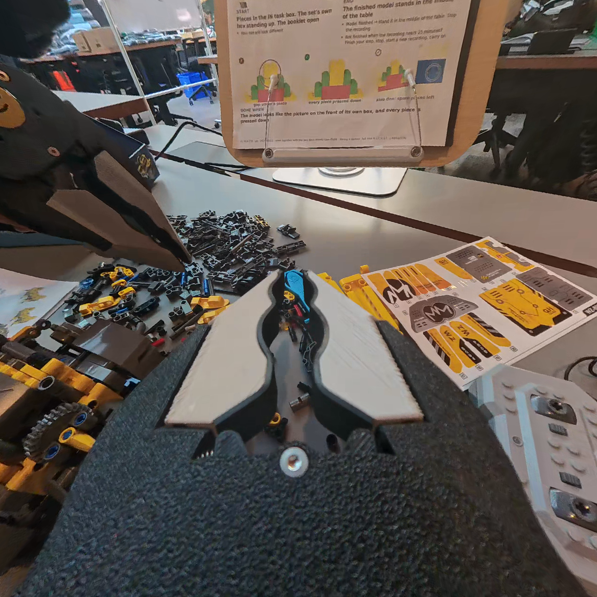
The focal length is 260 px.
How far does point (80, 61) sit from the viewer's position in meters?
2.759

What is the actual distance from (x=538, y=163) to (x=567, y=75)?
2.007ft

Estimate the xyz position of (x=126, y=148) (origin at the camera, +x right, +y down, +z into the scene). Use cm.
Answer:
(-29.4, -25.8, 43.4)

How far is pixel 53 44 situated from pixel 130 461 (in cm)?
483.8

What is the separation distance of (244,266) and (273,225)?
0.338 feet

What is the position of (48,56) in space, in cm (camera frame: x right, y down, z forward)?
(-280.4, -271.6, 284.0)

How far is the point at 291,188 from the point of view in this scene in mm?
448

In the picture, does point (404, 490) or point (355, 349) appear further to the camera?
point (355, 349)

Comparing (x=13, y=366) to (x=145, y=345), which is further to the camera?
(x=145, y=345)

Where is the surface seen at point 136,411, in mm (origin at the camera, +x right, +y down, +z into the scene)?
(-41, 29, 65)

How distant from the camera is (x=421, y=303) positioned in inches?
9.63

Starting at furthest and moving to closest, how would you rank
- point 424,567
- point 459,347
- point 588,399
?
1. point 459,347
2. point 588,399
3. point 424,567

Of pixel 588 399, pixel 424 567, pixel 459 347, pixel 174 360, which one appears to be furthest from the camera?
pixel 459 347

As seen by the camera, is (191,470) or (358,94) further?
(358,94)

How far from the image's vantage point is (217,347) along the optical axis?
84 mm

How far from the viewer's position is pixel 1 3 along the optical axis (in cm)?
9.1

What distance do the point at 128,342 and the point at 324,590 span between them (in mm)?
185

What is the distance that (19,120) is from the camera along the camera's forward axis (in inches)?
5.88

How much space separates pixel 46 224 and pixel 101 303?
14.3 cm

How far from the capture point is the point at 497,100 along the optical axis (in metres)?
1.254

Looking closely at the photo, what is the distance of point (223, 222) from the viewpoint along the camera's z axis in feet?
1.186

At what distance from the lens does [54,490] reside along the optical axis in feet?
0.428

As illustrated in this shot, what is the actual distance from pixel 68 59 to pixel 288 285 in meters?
4.489
